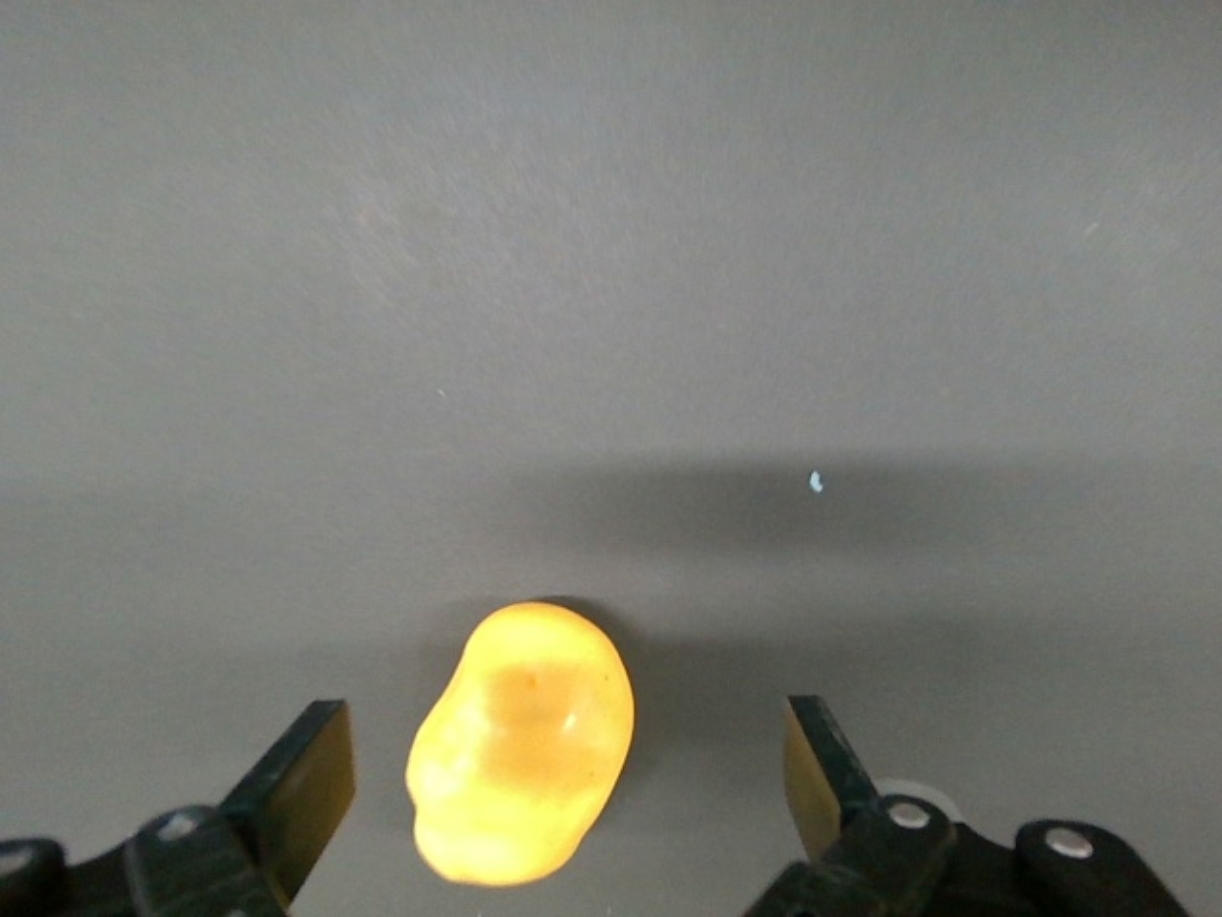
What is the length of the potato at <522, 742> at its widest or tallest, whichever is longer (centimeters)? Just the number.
9.2
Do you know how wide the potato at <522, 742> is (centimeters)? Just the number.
6.1
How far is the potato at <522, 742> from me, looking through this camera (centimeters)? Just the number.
22.0
